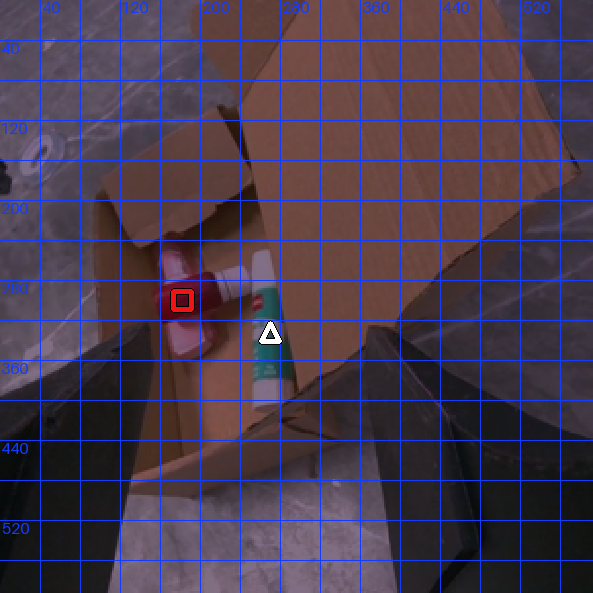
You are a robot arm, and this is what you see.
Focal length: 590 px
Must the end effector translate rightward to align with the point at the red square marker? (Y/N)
N
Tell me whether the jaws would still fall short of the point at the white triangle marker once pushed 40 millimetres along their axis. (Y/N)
Y
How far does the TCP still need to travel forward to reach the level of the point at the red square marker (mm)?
104 millimetres or so.
